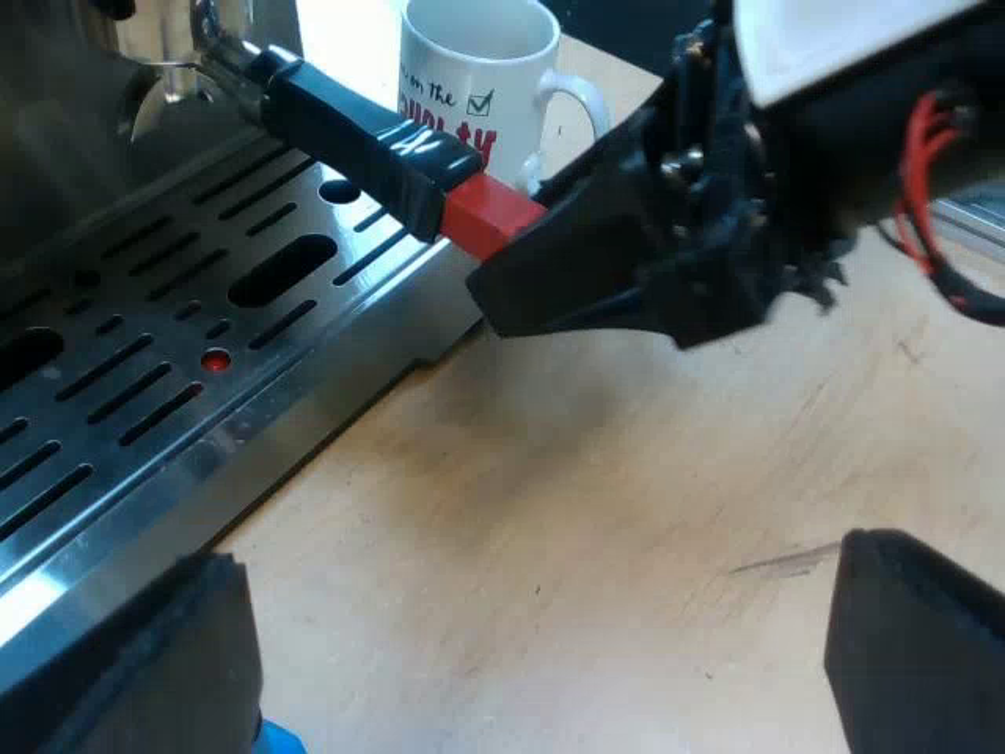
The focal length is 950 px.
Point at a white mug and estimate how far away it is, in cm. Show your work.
Position in the image: (479, 79)
Opposite edges: (399, 96), (600, 96)
Size in pixels = 600 - 399 = 201 px
Real size ≈ 10.4 cm
Depth = focal length * real size / size in pixels = 950 * 10.4 / 201 = 49.2 cm
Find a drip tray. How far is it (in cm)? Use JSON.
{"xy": [211, 333], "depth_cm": 37.1}
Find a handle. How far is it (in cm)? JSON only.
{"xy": [399, 161], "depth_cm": 28.5}
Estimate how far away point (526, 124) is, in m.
0.497
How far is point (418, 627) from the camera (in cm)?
36.1
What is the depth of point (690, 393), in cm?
46.5
